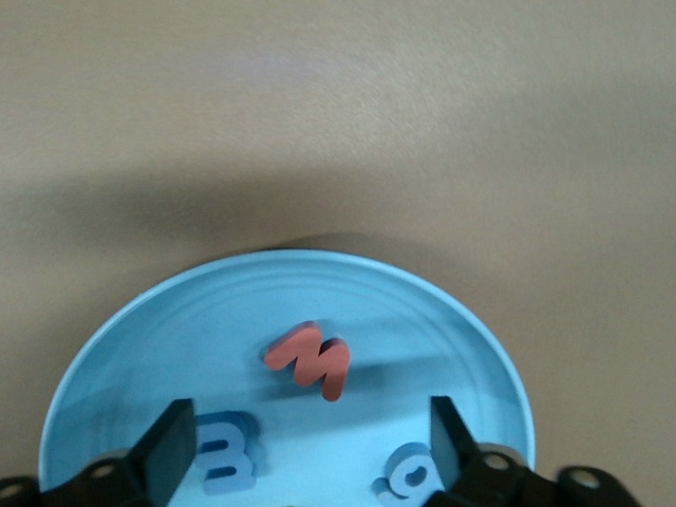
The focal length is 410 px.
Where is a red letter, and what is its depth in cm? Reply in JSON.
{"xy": [306, 360], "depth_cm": 17.1}
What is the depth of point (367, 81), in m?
0.154
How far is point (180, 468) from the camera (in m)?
0.134
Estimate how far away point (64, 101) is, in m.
0.148
